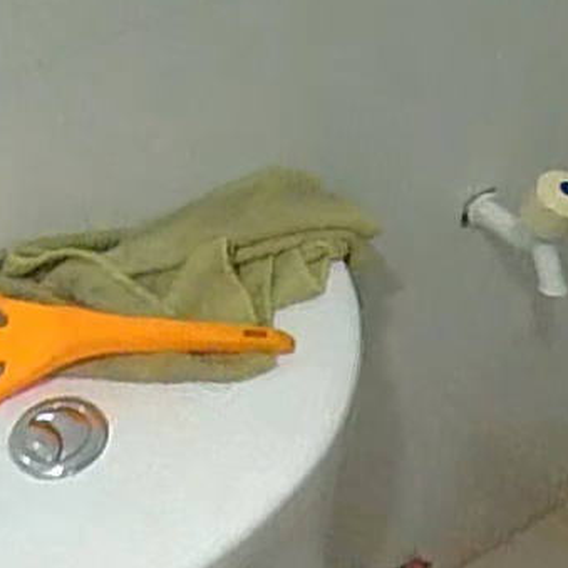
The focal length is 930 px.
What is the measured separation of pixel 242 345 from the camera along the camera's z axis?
18.54 inches

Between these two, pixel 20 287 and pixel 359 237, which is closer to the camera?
pixel 20 287

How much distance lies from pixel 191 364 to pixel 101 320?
2.01 inches

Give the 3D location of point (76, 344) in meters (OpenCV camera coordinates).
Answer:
(-0.103, 0.030, 0.457)

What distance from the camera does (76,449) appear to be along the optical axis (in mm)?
446

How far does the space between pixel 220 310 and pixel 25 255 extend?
0.350 ft

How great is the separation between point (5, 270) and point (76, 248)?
0.128 feet

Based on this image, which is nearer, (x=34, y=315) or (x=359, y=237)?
(x=34, y=315)

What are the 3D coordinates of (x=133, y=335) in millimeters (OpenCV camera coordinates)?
(-75, 26, 462)

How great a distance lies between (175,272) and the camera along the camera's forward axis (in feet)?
1.600

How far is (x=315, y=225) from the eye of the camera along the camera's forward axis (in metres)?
0.530

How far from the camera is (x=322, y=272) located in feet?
1.723

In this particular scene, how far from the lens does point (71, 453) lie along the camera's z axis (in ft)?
1.455

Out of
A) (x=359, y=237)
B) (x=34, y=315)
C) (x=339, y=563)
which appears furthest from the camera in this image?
(x=339, y=563)

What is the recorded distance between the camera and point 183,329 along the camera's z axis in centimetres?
46.6

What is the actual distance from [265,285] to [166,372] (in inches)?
2.94

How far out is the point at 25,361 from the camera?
457 mm

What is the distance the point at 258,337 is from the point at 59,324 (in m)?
0.100

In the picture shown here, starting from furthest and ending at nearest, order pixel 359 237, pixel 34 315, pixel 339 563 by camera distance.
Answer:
1. pixel 339 563
2. pixel 359 237
3. pixel 34 315

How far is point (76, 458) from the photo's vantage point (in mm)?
444

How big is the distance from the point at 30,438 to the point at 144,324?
0.262ft

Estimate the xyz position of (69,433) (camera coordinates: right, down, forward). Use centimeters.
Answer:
(-10.6, 7.3, 45.0)
